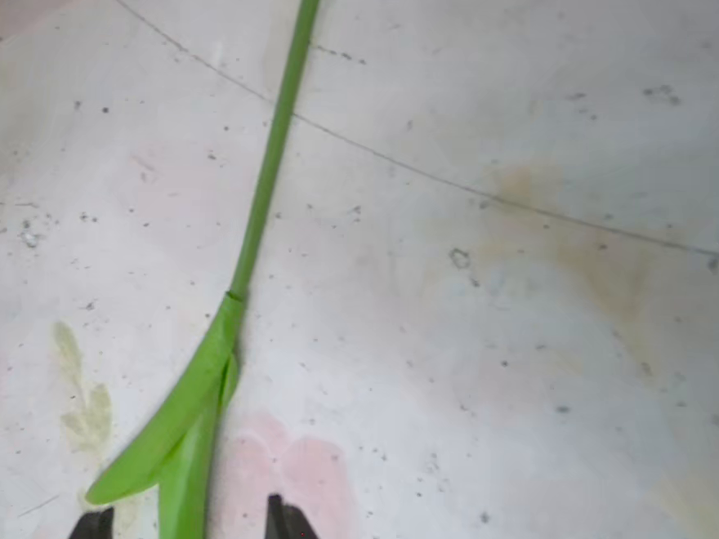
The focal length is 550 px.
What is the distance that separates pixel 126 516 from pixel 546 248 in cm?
17.7

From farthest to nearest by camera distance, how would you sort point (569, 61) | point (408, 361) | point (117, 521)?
point (117, 521) → point (408, 361) → point (569, 61)

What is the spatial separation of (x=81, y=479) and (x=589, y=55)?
0.738ft

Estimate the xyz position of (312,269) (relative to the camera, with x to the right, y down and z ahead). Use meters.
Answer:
(-0.015, 0.000, 0.170)

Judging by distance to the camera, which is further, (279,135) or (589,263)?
(279,135)

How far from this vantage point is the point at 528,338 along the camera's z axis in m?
0.153

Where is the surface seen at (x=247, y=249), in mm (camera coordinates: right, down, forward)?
(-36, -6, 176)

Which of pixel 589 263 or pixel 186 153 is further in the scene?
pixel 186 153

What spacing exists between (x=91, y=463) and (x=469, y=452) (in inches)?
5.95

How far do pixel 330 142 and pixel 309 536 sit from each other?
0.340 feet

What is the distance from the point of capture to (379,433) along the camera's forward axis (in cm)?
16.9

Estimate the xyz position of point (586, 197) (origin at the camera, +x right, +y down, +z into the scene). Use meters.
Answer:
(0.048, -0.016, 0.145)

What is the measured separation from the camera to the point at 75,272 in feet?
0.679

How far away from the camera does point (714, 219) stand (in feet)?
0.453

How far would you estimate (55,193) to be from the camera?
20.7 cm

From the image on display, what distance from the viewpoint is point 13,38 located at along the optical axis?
207 millimetres

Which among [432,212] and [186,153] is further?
[186,153]

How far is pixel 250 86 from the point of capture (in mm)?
170

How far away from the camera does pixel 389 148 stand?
158mm

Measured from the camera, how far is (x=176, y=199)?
0.185 metres

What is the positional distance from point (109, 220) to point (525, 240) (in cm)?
14.1

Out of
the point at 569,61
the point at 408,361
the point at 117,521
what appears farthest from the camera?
the point at 117,521

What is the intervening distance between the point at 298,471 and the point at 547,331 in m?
0.082
